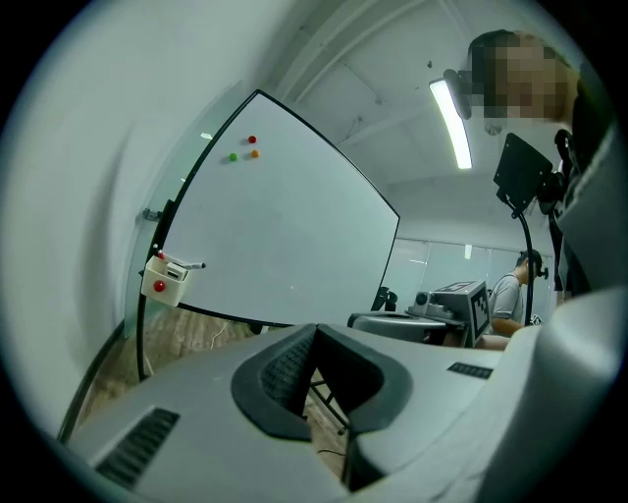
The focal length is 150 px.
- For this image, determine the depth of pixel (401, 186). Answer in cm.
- Approximately 325.4 cm
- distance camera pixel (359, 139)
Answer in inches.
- Approximately 90.4 in
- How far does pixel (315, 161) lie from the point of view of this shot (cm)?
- Approximately 60.2 cm
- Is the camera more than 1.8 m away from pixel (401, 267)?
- Yep
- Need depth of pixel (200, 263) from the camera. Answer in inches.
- Approximately 15.1 in
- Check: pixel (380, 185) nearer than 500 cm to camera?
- Yep
